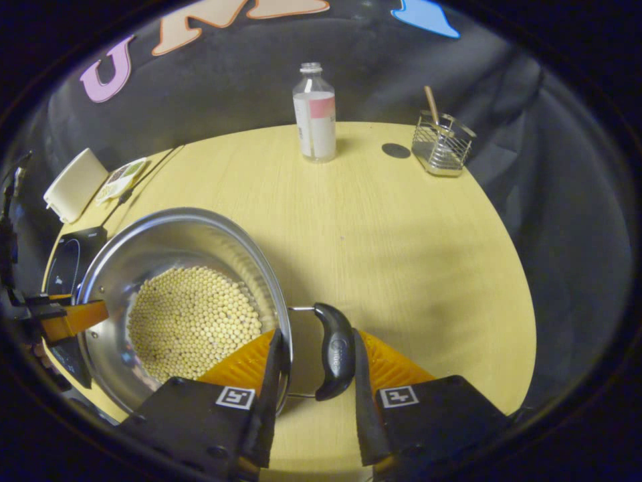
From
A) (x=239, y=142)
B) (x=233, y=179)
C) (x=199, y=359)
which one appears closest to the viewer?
(x=199, y=359)

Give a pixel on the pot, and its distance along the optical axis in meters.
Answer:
[179,294], 0.202 meters

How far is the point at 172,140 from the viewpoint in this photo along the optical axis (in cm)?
40.4

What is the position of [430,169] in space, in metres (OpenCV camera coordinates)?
(0.187, -0.138, 0.313)

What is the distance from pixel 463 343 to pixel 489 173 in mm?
512

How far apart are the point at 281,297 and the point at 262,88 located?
0.473 meters

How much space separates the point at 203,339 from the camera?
0.573 ft

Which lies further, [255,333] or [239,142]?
[239,142]

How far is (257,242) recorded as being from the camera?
0.252m

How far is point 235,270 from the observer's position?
20.1cm

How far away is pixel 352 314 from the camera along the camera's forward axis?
20.1cm

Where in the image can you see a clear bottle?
(315, 114)

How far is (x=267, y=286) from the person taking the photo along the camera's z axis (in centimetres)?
14.6

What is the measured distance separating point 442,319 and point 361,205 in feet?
0.625

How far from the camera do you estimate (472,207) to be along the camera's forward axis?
28.8 centimetres

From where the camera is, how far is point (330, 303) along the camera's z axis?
0.681 feet

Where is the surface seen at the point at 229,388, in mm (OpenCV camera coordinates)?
(-38, 69, 63)

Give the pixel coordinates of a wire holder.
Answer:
(441, 144)

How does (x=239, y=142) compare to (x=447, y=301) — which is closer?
(x=447, y=301)

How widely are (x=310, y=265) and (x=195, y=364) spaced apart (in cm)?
17.9
